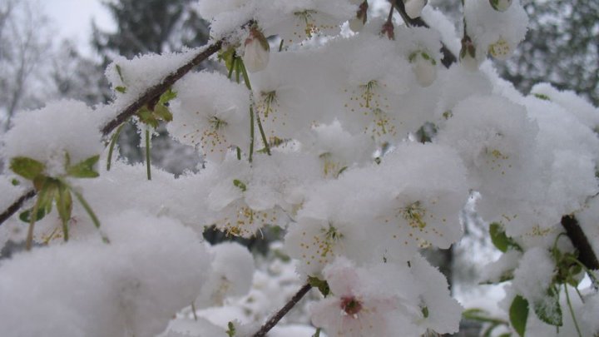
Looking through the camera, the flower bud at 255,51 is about 28.2 centimetres away.
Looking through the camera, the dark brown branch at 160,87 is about 27.5 centimetres away.
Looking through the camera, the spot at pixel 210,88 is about 29.2 centimetres away.
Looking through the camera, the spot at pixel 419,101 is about 32.2 centimetres away.
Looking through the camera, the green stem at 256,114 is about 30.2 centimetres away.
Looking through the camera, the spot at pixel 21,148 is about 23.7 centimetres away.
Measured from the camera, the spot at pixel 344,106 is 32.2 centimetres away.
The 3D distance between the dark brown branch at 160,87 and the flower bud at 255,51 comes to 3.4 centimetres.
